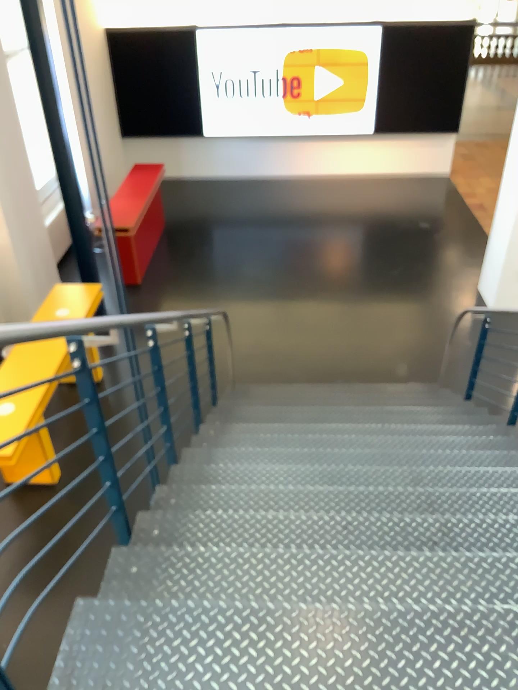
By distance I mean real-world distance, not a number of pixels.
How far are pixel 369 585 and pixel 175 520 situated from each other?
0.86 m

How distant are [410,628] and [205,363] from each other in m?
2.97

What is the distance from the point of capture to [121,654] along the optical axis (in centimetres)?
149

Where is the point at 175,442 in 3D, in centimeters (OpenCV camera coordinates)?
(-49, 62, 346)

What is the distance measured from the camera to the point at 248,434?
3.82 meters

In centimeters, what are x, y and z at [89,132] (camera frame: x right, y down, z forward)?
(-61, -74, 211)

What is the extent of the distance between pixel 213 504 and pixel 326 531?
53cm

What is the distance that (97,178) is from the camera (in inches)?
86.1

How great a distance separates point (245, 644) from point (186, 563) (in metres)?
0.47

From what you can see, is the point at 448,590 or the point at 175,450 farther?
the point at 175,450

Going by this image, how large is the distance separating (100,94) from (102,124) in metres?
0.10

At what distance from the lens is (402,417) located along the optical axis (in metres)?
4.20

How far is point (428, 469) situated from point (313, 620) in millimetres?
1517

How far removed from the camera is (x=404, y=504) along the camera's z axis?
2.43m

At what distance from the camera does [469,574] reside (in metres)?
1.81

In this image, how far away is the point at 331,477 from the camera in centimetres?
280

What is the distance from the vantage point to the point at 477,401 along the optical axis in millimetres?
4723

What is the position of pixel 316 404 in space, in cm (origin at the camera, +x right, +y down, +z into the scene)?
(46, 53, 465)

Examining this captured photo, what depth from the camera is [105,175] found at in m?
2.20
